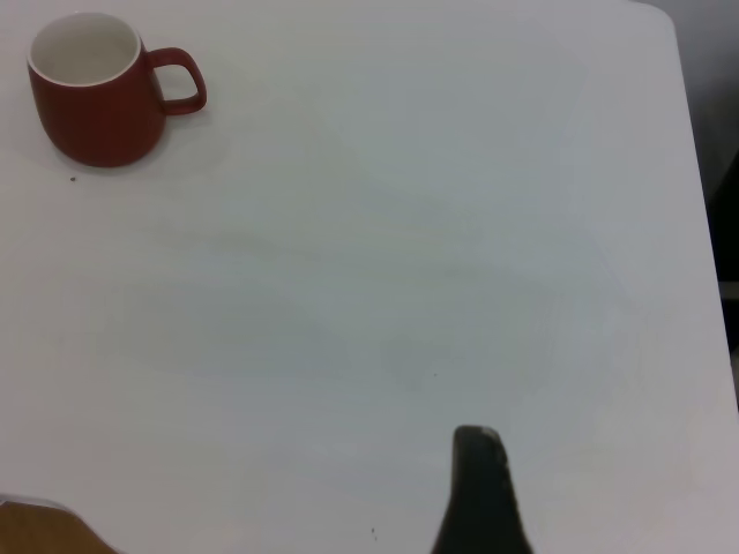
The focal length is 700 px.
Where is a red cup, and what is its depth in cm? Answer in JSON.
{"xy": [98, 110], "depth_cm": 50.7}
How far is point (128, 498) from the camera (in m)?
0.443
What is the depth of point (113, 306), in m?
0.508
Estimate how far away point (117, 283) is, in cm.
51.8
